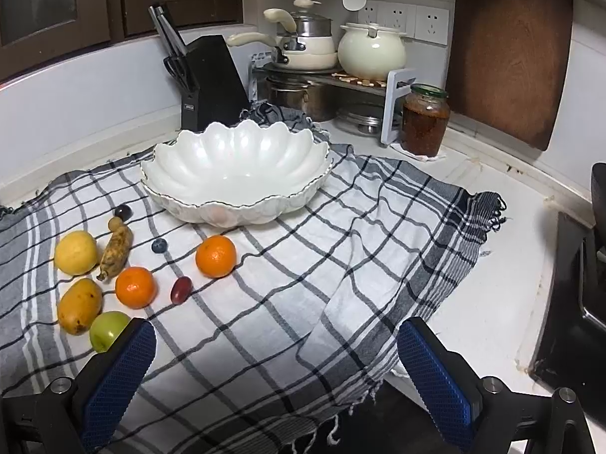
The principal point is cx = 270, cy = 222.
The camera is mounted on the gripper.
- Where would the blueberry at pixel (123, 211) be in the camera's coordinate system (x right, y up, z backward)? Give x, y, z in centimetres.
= (-22.8, 2.9, -42.0)
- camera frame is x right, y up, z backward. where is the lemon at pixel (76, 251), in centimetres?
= (-24.1, -2.5, -31.5)
